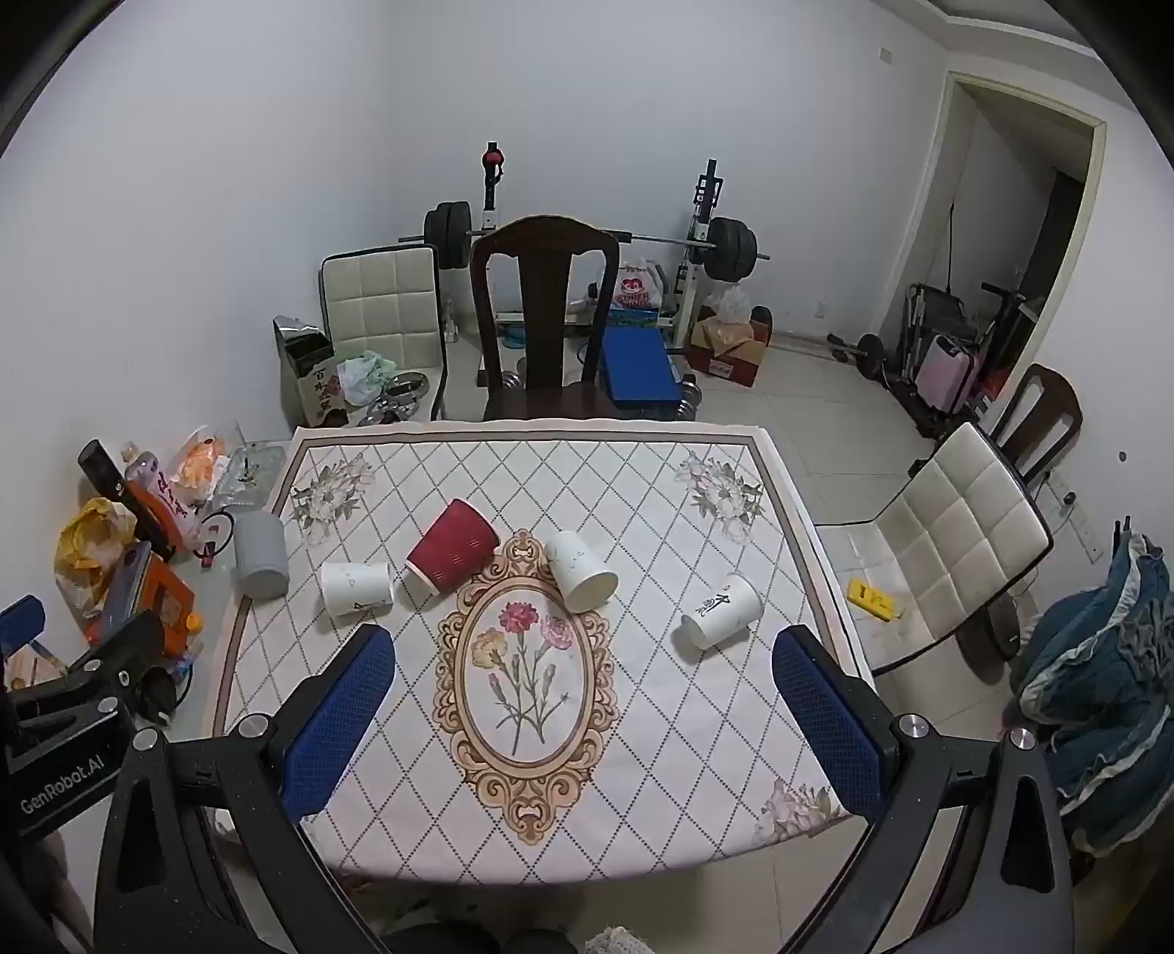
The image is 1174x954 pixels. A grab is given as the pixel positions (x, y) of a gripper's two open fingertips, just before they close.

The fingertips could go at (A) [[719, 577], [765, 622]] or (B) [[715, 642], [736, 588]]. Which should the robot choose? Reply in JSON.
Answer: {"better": "A", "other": "slips"}

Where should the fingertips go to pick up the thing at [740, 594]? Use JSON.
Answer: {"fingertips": [[703, 597], [742, 638]]}

